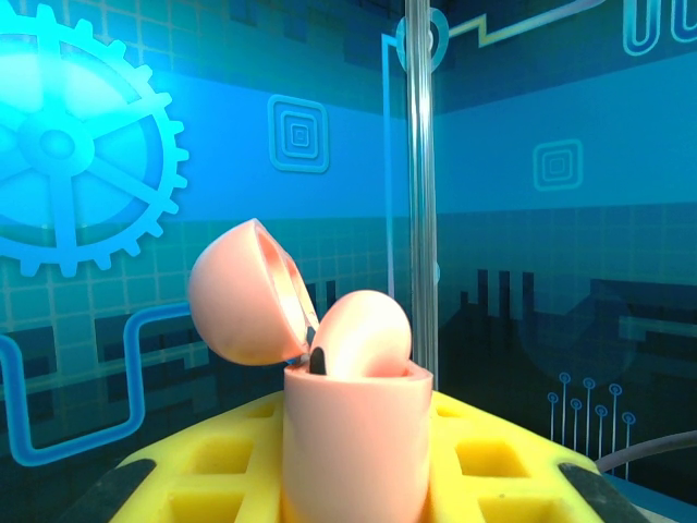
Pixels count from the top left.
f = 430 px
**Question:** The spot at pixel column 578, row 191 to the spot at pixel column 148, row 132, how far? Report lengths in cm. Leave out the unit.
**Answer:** 61.9

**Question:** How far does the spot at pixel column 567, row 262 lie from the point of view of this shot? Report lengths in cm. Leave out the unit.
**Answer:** 66.8

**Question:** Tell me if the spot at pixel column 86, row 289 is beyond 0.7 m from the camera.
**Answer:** No

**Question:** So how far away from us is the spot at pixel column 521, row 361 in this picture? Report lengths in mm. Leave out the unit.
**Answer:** 741

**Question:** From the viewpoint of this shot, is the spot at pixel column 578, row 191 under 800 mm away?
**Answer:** Yes

